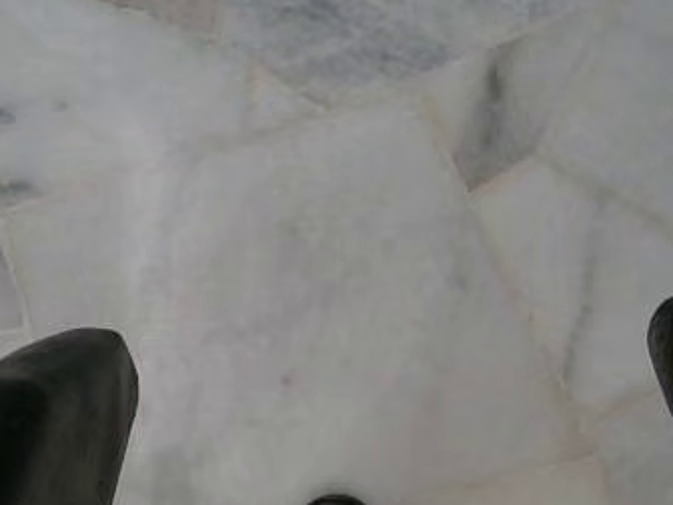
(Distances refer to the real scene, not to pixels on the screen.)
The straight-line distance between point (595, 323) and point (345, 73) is 282 millimetres.
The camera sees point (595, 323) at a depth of 632 millimetres.
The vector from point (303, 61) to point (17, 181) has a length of 266 millimetres.
